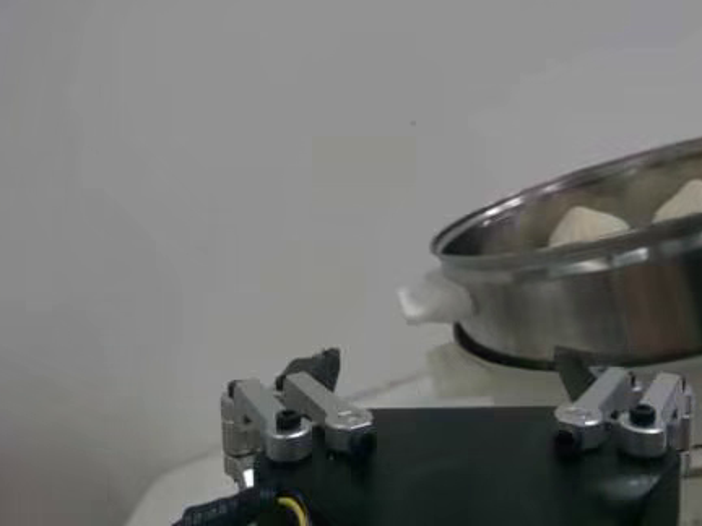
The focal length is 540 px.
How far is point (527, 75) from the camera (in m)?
0.696
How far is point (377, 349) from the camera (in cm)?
72.2
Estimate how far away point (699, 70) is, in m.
0.706
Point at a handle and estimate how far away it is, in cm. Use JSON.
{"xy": [436, 301], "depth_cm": 36.4}
